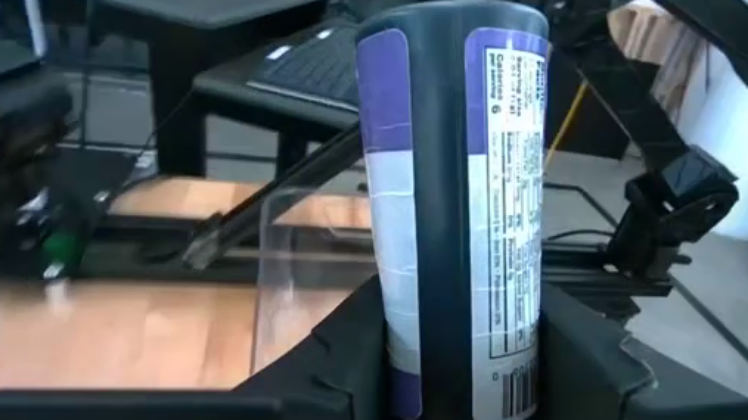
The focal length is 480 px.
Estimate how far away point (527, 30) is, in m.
0.07
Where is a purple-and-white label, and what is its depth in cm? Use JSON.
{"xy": [384, 84], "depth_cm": 7.7}
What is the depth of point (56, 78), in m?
0.34
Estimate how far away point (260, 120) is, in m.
0.63
